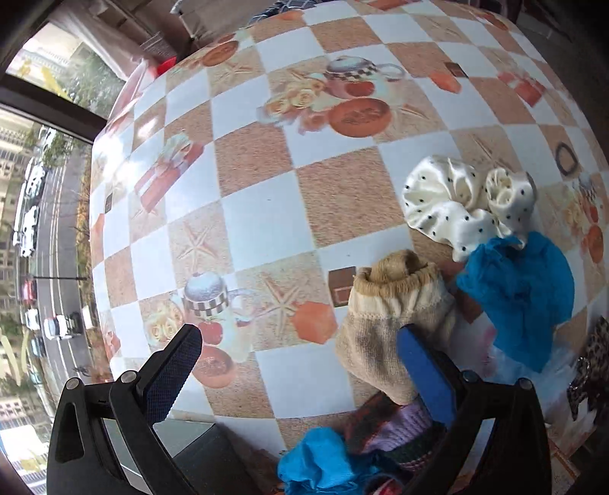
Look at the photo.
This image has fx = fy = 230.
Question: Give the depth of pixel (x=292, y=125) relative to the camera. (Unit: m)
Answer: 0.172m

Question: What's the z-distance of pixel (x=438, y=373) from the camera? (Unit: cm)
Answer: 6.7cm

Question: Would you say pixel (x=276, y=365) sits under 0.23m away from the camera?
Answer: Yes

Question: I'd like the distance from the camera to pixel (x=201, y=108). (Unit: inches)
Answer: 7.8in

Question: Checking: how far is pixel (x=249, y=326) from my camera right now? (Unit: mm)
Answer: 171mm

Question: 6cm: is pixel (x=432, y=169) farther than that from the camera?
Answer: Yes

